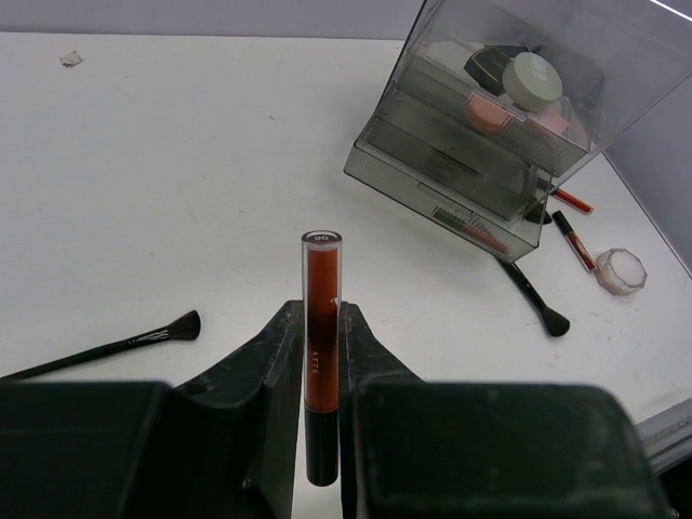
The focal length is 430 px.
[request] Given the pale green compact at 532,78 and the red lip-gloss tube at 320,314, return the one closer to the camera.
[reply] the red lip-gloss tube
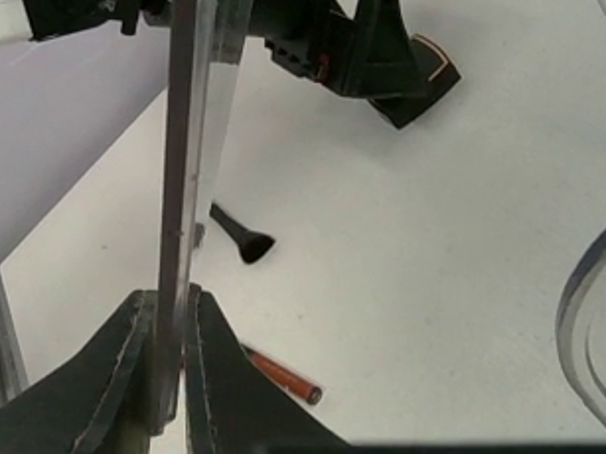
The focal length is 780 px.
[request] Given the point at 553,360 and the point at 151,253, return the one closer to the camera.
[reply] the point at 553,360
